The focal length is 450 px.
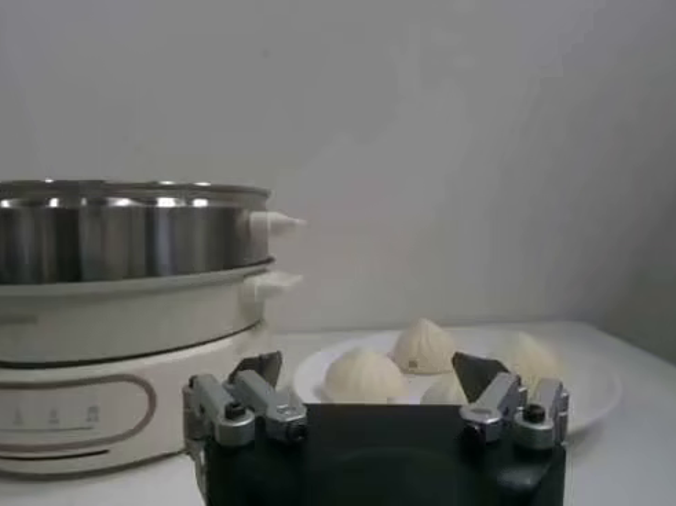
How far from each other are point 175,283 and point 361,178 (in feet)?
1.365

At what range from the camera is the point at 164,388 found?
345mm

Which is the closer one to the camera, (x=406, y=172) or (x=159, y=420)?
(x=159, y=420)

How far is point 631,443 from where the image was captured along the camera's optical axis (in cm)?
38.5

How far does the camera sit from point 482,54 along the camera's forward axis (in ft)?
2.189

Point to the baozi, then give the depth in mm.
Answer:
(364, 374), 435 mm

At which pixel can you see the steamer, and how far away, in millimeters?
(97, 239), 308 millimeters

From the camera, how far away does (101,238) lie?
12.15 inches

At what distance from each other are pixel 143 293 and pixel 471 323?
0.554 meters

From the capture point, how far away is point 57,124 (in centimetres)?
68.7

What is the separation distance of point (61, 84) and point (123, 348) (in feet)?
1.762

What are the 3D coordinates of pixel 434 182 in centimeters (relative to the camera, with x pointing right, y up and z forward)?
(15.1, 11.0, 70.1)

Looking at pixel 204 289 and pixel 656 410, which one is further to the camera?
pixel 656 410

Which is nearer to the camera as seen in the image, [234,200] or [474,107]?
[234,200]

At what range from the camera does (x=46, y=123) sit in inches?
27.01

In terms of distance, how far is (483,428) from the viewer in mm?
142

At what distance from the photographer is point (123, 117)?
0.686m

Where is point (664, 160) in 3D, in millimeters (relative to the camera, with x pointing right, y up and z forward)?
(516, 147, 696)

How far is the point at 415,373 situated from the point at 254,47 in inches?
20.28
